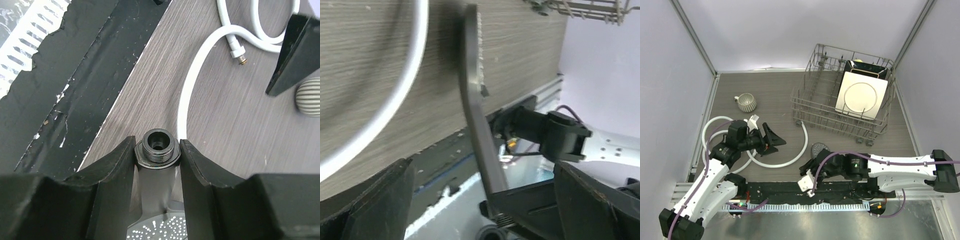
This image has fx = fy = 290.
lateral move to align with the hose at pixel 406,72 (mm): left by 71
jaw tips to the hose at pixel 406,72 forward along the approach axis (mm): 120
